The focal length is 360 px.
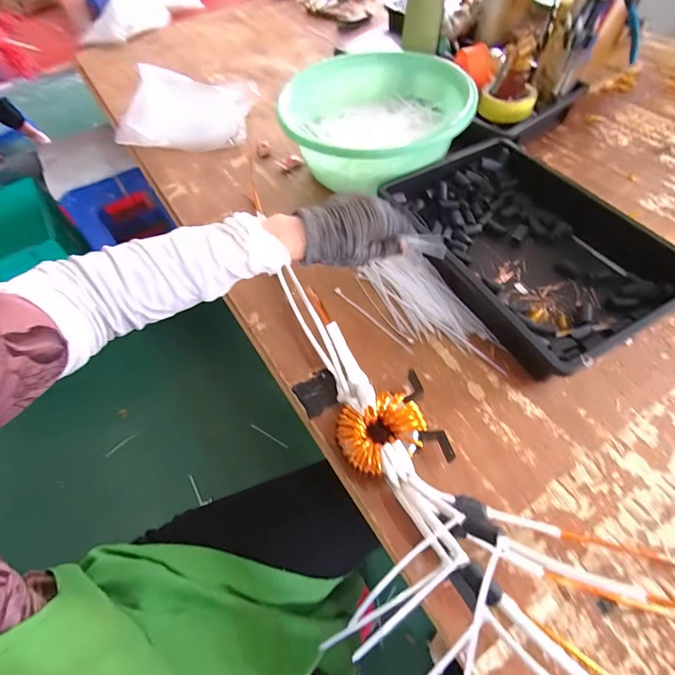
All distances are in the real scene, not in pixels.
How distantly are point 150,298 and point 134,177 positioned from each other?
0.94 meters

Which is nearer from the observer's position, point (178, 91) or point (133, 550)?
point (133, 550)

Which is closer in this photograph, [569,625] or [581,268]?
[569,625]

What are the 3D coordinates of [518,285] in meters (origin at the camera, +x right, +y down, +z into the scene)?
(0.250, -0.072, 0.494)

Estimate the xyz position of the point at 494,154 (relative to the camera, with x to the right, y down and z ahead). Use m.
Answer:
(0.251, -0.293, 0.571)

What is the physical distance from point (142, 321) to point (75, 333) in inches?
2.21

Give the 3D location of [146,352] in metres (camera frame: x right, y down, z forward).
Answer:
(-0.683, 0.055, 1.283)

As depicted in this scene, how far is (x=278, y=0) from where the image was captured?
117.0cm

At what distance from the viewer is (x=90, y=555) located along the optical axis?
16.29 inches

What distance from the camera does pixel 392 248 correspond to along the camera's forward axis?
1.282ft

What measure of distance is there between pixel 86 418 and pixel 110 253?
3.807 feet

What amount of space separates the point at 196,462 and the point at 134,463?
19.5 centimetres

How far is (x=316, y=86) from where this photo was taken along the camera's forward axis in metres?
0.65

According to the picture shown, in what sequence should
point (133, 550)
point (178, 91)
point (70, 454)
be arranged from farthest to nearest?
point (70, 454) → point (178, 91) → point (133, 550)

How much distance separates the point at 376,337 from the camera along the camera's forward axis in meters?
0.47

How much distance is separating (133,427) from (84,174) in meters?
0.79

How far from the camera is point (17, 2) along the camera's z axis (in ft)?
4.21

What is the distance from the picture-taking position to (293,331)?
0.49 meters

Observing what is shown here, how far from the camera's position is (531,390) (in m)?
0.42

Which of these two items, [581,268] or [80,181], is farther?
[80,181]

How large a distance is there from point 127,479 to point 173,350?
1.459 ft

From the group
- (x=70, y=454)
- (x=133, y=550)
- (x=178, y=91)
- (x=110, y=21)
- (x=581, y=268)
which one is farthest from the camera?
(x=70, y=454)

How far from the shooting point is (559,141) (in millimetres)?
678
